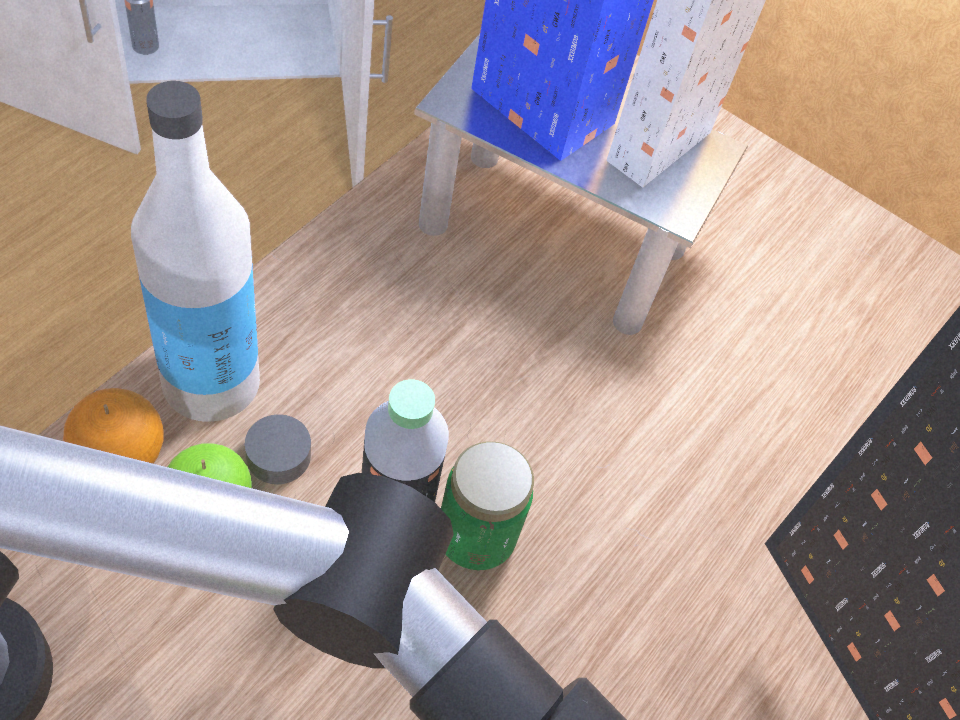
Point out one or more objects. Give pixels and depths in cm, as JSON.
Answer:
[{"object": "cap", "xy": [278, 449], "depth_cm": 83.7}, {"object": "jar", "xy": [487, 504], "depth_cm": 75.0}]

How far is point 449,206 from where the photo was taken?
3.198 ft

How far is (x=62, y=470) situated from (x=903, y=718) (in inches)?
20.07

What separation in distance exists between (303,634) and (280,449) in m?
0.217

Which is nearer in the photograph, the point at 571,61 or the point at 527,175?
the point at 571,61

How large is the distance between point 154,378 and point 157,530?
1.076 feet

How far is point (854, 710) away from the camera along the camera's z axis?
2.640 ft

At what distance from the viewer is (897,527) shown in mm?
636

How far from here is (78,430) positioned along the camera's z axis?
30.86 inches

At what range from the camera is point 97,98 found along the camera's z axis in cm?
203.3

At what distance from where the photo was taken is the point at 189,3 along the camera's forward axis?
7.716 feet

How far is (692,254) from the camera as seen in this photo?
1024 mm

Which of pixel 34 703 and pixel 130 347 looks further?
pixel 130 347

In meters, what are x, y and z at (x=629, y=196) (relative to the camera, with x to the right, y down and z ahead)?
(0.116, -0.126, 0.864)

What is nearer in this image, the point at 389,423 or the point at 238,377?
the point at 389,423

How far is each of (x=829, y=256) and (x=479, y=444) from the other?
45.2 centimetres

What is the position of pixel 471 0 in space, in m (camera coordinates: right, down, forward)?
(-0.019, -0.802, 2.495)

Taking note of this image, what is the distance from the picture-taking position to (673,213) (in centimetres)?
86.0
